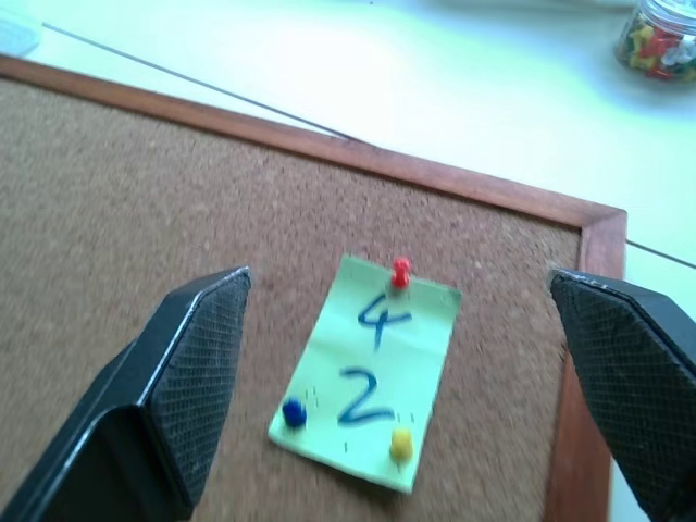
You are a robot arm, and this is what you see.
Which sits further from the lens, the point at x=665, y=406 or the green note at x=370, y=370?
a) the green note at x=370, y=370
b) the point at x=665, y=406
a) the green note at x=370, y=370
